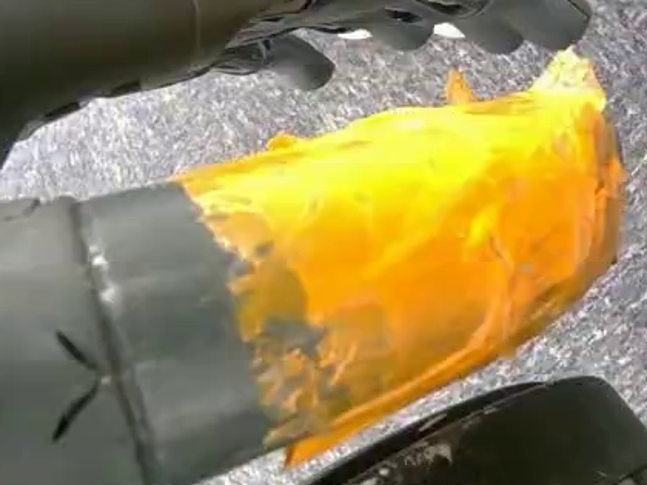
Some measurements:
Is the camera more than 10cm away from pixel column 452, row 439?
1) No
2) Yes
1
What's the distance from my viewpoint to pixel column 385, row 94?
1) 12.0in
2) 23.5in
2
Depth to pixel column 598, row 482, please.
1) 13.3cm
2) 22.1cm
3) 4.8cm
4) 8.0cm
4
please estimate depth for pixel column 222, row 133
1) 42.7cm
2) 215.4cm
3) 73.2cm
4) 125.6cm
3
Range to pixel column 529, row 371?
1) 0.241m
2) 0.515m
2
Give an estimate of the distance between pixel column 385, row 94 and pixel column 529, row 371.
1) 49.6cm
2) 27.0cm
2
